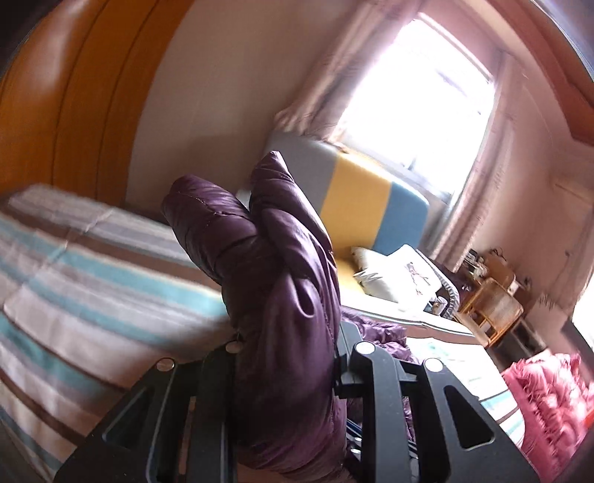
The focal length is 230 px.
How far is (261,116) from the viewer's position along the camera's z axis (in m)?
1.135

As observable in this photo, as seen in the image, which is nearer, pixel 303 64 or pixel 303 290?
pixel 303 290

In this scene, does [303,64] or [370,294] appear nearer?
[370,294]

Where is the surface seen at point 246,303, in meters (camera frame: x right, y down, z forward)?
(-0.021, 0.024, 0.096)

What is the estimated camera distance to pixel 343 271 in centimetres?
104.2

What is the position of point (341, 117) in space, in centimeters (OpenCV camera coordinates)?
(24.1, -68.0, 105.7)

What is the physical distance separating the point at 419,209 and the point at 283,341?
1432 mm

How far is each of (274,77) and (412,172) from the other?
43.28 inches

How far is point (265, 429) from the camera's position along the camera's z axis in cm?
6.0

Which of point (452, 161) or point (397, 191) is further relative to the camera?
point (452, 161)

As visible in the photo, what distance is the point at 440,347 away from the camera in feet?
1.452

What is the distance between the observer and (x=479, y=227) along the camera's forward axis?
4.118 ft

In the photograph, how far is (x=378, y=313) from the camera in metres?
0.491

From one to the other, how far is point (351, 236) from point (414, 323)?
0.724 metres

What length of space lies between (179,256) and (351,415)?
1.264 ft

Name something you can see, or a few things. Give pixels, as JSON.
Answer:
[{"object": "wicker chair", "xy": [490, 308]}, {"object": "striped bed", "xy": [85, 282]}, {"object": "bright window", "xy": [416, 100]}, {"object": "pink quilt", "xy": [550, 401]}]

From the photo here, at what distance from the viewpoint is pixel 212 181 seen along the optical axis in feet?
4.193

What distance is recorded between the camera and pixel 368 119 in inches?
49.34
